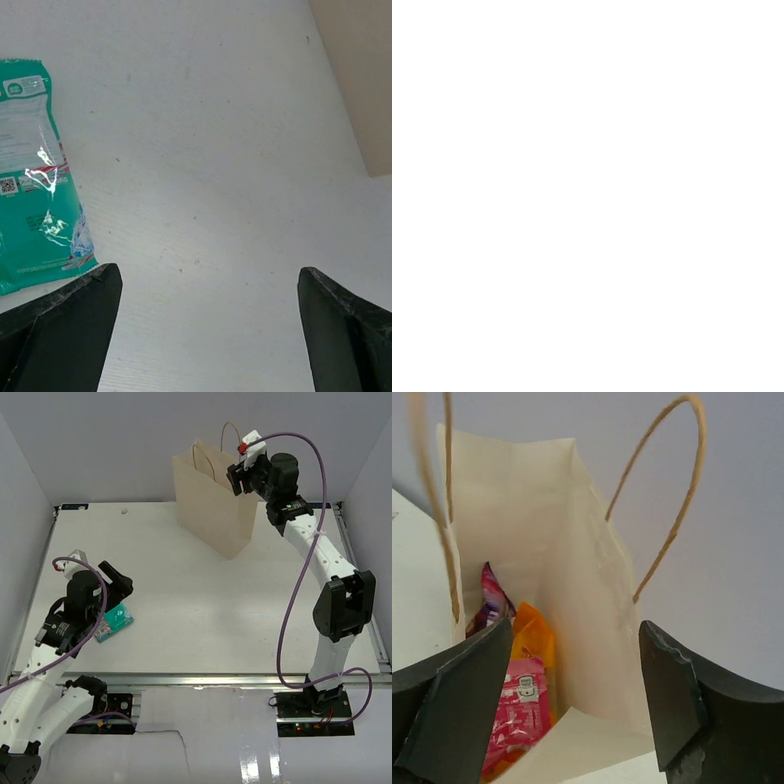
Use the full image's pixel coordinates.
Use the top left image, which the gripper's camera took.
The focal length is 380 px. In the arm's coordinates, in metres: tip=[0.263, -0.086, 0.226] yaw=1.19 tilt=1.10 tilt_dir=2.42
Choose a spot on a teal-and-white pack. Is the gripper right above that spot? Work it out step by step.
Teal-and-white pack: pixel (0, 181)
Going straight down, the gripper lands at: (80, 273)
Gap right in the picture ≈ -0.066 m
Gap up in the picture ≈ 0.066 m
Picture right, in the arm's axes = (cos(yaw), sin(yaw)) = (cos(1.19), sin(1.19)) = (0.372, 0.928)
Picture up, in the arm's axes = (-sin(yaw), cos(yaw)) = (-0.928, 0.372)
Move = gap right × picture right + gap up × picture up = -0.066 × (0.372, 0.928) + 0.066 × (-0.928, 0.372) = (-0.086, -0.037) m
Target = tip + move = (0.263, -0.086) + (-0.086, -0.037) = (0.177, -0.123) m
Distance to move = √((-0.086)² + (-0.037)²) = 0.094 m
Lined up (within 0.02 m)? 0.094 ≥ 0.02, so no
